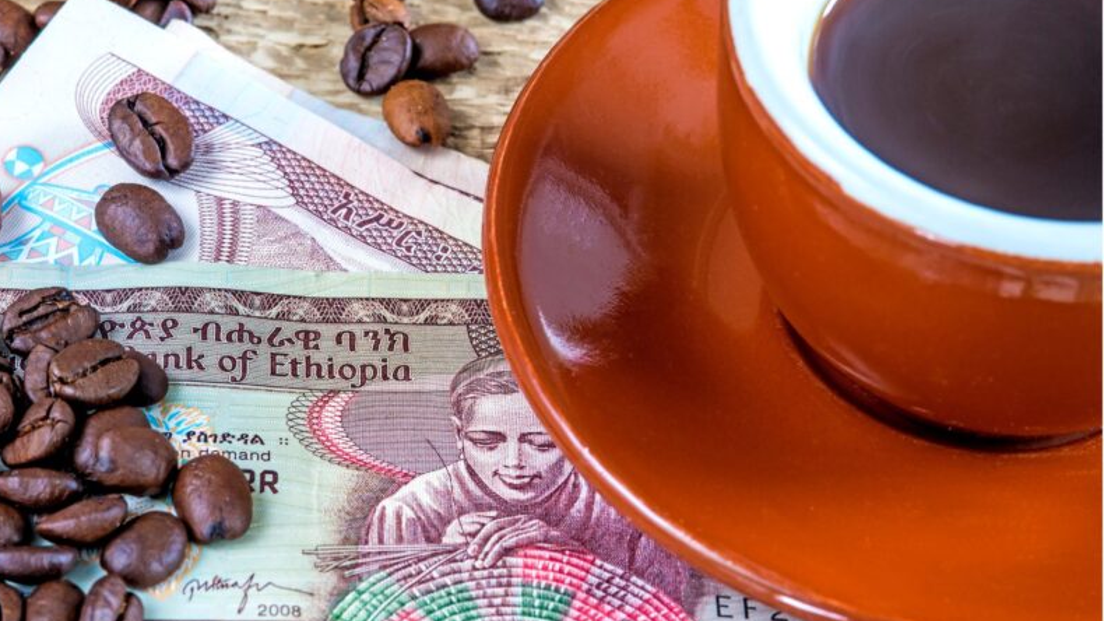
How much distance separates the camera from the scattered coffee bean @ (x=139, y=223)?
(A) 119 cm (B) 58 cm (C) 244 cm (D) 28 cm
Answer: (D) 28 cm
